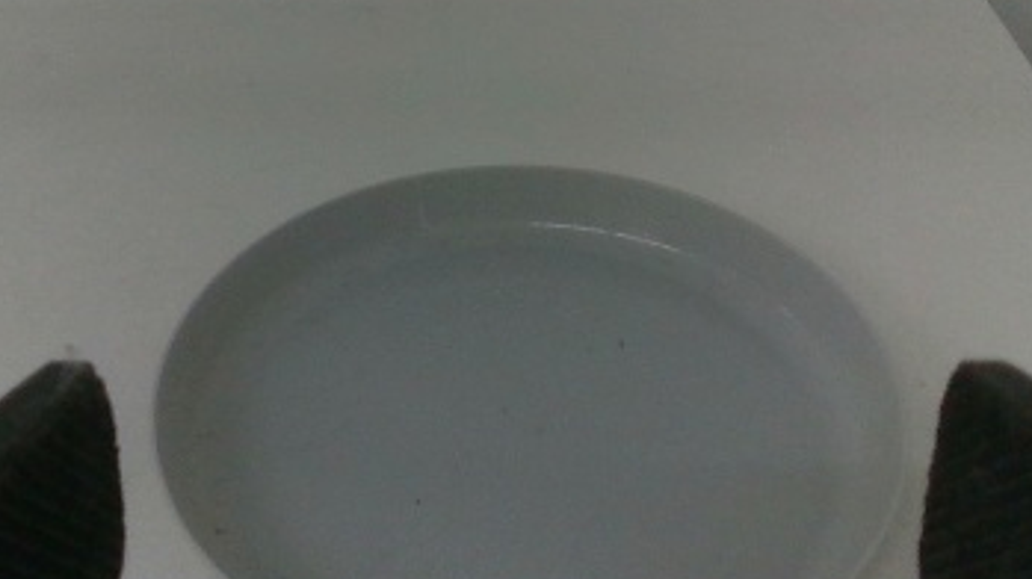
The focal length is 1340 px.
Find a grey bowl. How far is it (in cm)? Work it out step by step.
Position in the image: (524, 400)
Opposite edges: (155, 404), (903, 404)
Size in pixels = 903 − 155 = 748 px
True size ≈ 18.7 cm
Distance = focal length × true size ÷ size in pixels = 1340 × 18.7 ÷ 748 = 33.5 cm
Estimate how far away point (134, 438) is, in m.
0.35
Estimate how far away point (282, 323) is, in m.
0.38
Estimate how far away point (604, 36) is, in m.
0.54
